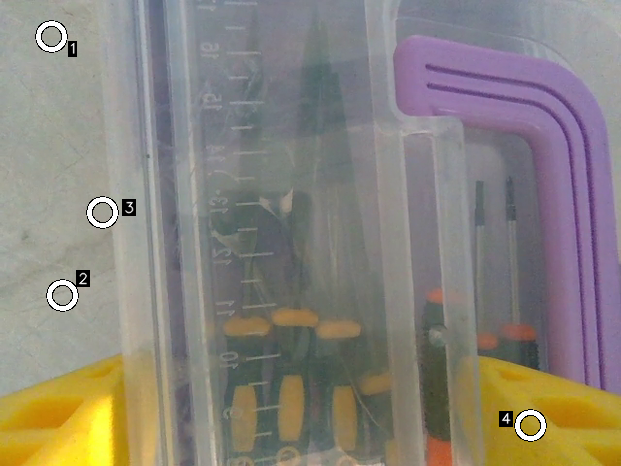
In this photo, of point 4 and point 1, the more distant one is point 1.
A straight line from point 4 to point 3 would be 19 cm long.
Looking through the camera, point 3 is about 19 cm away.
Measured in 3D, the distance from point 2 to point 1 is 13 cm.
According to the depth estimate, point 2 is 18 cm from the camera.
